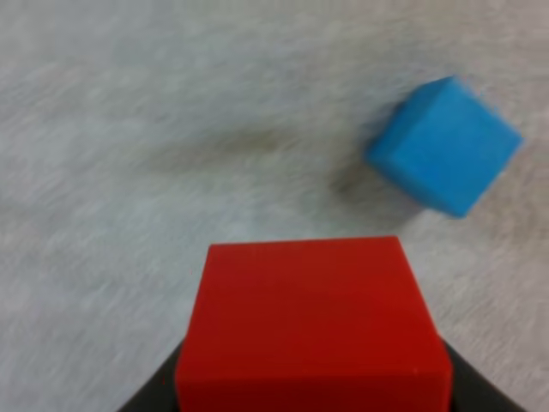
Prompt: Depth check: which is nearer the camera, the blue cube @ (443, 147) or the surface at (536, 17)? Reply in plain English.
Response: Depth-wise, of the blue cube @ (443, 147) and the surface at (536, 17), the nearer is the blue cube @ (443, 147).

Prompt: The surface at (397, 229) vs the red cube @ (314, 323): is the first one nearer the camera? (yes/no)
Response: no

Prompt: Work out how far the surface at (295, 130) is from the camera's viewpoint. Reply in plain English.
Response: The distance from the camera to the surface at (295, 130) is 227 millimetres.

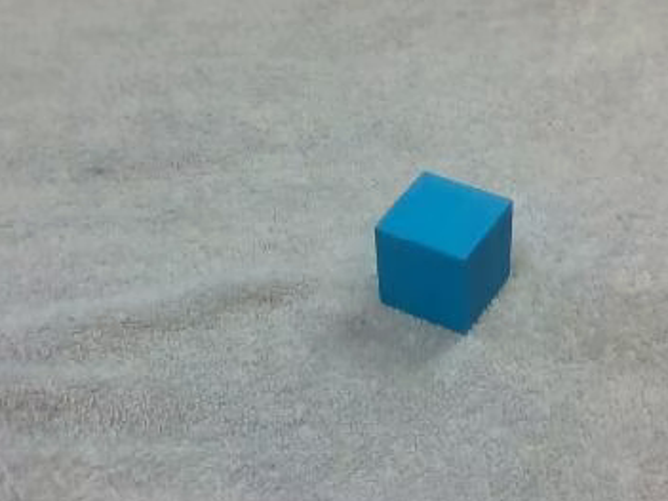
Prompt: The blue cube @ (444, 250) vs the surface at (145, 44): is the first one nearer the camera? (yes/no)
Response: yes

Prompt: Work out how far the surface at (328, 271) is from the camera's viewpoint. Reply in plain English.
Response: The distance from the camera to the surface at (328, 271) is 469 millimetres.

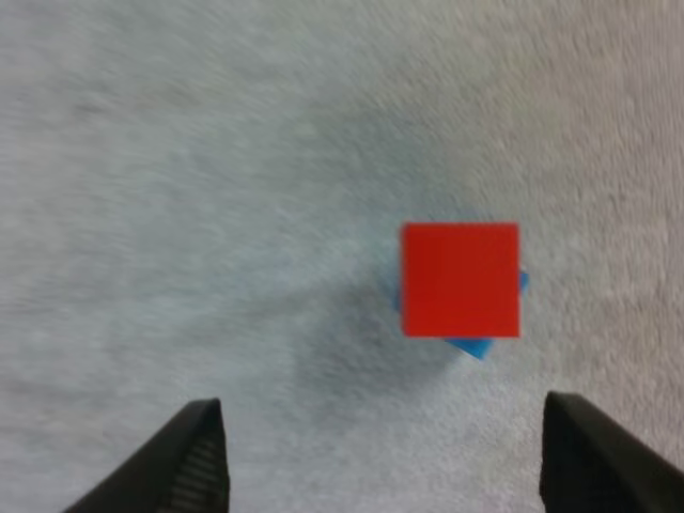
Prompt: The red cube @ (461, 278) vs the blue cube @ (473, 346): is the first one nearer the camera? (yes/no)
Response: yes

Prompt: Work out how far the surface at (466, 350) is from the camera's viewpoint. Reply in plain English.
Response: The distance from the camera to the surface at (466, 350) is 267 millimetres.

